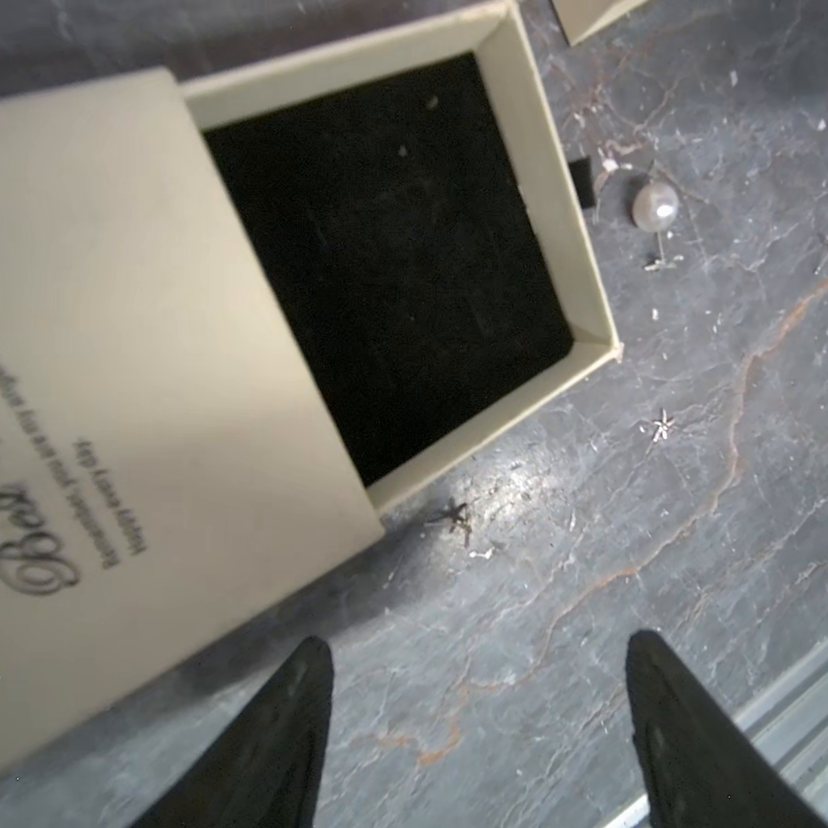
The gripper should line up with the earrings; which way should it move sideways? -> right
With the gripper camera fixed, should the drawer box @ (x=571, y=236) be shifted right or left to centre it horizontally? -> left
In which horizontal direction in the image must the pearl stud be moved to line up with the gripper? -> left
Which direction on screen, down or up, brings the drawer box @ (x=571, y=236) to the earrings? -> down
Going by the picture alone, is the pearl stud up or down from the earrings? One word. -> up
